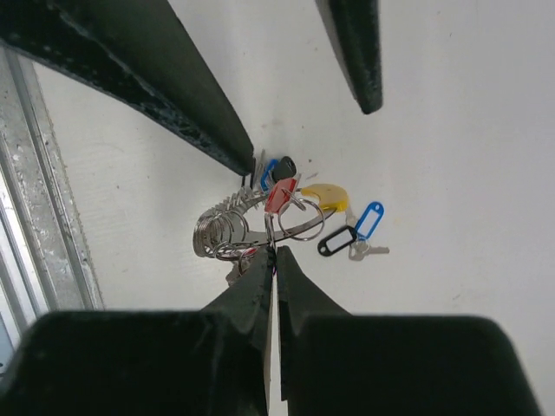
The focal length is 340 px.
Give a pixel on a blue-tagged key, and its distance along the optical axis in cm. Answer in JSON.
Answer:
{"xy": [368, 218], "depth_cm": 38.6}

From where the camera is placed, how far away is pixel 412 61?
0.36 m

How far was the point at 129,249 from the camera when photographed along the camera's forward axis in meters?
0.33

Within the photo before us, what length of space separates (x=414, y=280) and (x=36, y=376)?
0.44 meters

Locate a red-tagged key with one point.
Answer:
[279,194]

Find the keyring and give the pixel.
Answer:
(304, 227)

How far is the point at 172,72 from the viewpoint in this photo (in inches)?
2.57

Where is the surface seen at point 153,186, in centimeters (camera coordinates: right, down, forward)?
(-12.1, -2.3, 32.5)

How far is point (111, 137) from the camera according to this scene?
1.009 feet

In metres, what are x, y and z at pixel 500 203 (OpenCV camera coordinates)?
(0.285, -0.009, 0.429)

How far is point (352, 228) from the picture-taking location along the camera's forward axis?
0.38 m

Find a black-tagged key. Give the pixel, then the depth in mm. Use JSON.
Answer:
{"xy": [334, 242], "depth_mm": 379}

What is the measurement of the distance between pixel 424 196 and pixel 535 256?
0.685 feet

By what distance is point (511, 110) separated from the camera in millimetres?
405

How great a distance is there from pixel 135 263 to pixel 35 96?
172mm

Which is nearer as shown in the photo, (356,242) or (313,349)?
(313,349)

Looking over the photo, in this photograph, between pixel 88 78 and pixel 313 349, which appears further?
pixel 88 78

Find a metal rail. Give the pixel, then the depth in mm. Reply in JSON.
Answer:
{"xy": [42, 217], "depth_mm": 310}

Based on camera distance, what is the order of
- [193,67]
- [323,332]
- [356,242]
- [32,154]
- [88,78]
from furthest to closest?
1. [356,242]
2. [32,154]
3. [193,67]
4. [88,78]
5. [323,332]

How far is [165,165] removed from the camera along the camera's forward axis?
12.74 inches

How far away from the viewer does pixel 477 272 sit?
444 millimetres

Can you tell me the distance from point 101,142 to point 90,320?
0.32 metres
